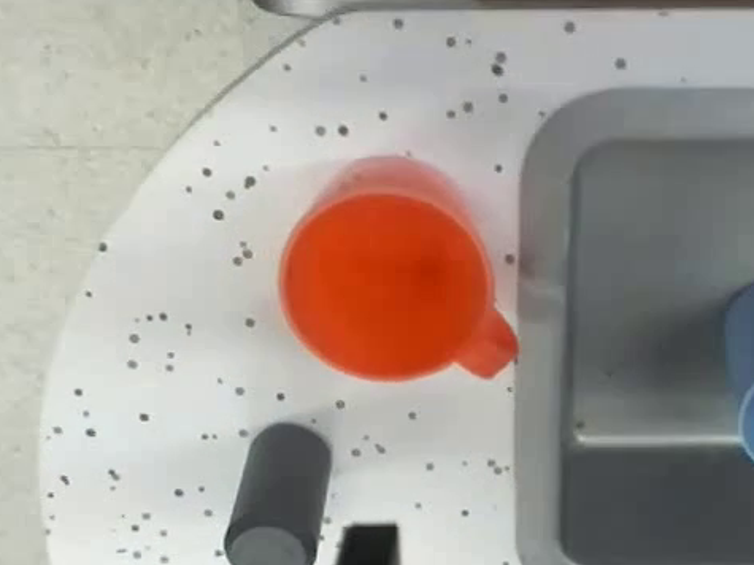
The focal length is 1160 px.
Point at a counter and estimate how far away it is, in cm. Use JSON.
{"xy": [442, 488], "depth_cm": 39.9}
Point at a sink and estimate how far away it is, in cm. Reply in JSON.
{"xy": [548, 329], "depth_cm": 36.2}
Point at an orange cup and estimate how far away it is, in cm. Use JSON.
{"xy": [384, 276], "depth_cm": 30.6}
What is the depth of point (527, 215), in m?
0.341
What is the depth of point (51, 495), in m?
0.398
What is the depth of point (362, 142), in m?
0.330
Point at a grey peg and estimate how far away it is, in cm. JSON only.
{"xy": [280, 505], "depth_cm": 34.5}
